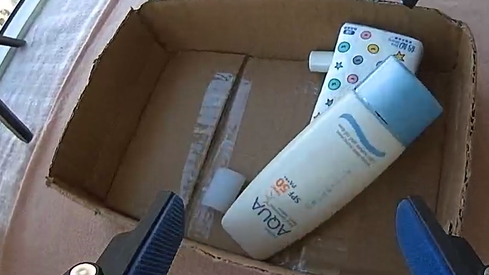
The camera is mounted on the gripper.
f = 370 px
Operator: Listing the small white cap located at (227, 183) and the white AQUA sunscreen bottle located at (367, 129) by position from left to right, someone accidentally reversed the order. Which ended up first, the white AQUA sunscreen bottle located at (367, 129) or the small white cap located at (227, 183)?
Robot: The white AQUA sunscreen bottle
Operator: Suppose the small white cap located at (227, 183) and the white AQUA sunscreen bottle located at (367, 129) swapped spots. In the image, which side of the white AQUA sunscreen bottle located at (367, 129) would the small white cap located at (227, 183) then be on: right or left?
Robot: Right
